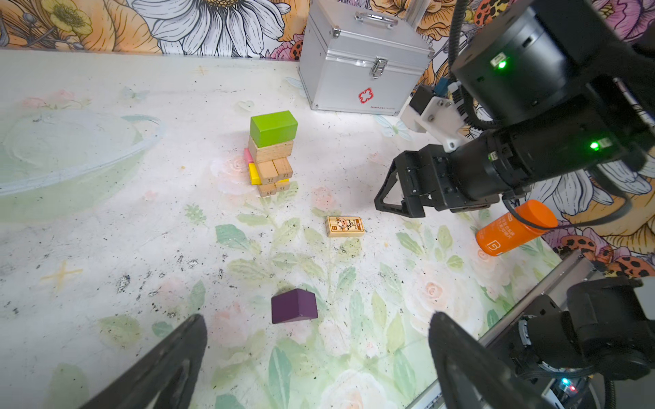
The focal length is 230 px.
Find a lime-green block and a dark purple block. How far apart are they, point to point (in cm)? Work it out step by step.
Lime-green block: pixel (274, 128), depth ≈ 31.7 cm
Dark purple block: pixel (294, 304), depth ≈ 27.2 cm
Gap in the image plane ≈ 20.9 cm
Depth gap = 31.7 − 27.2 = 4.5 cm
Total distance = √(gap in the image plane² + depth gap²) = √(20.9² + 4.5²) = 21.4 cm
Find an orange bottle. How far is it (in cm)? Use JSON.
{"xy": [506, 233], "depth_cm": 39.8}
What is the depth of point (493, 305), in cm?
37.9
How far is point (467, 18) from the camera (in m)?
0.62
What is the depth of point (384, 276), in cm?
35.4
